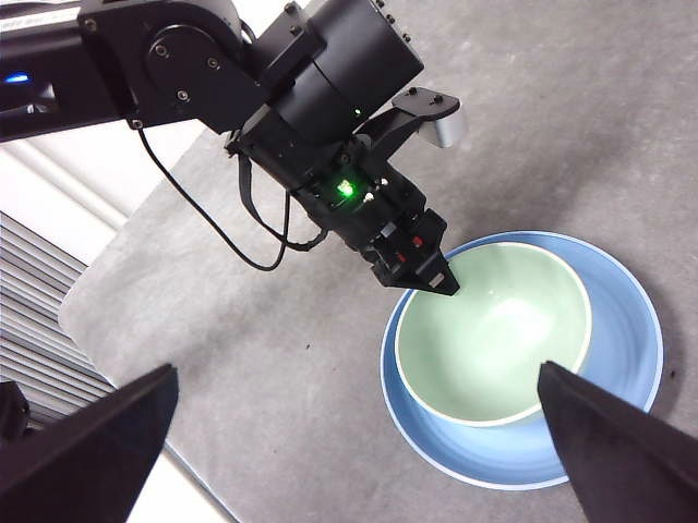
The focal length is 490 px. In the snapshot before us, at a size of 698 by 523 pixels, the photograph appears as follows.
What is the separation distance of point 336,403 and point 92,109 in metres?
0.29

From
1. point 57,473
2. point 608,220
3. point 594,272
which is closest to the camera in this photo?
point 57,473

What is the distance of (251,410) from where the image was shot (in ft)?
1.53

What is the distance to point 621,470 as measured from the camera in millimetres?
89

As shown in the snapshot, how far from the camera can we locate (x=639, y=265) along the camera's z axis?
14.53 inches

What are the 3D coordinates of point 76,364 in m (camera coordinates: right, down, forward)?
(-0.829, 0.310, 1.461)

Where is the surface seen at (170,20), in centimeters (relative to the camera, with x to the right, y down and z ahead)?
(-8.7, -11.2, 23.0)

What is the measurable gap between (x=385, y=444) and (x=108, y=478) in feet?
1.04

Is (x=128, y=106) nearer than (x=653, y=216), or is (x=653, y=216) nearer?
(x=128, y=106)

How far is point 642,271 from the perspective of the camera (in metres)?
0.37

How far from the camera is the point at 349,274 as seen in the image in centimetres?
50.2

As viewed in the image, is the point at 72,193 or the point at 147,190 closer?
the point at 72,193

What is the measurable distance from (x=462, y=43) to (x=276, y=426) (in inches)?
20.07

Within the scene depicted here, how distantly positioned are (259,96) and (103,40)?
0.07m

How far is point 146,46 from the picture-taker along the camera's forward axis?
23.6 cm

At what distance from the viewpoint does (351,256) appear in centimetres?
51.5

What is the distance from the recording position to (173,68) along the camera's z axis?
0.24 meters

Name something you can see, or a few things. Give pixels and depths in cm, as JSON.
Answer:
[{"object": "table", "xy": [274, 361], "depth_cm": 48.6}, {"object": "blue plate", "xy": [624, 349], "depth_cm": 34.0}, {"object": "green bowl", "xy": [491, 328], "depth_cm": 38.5}]
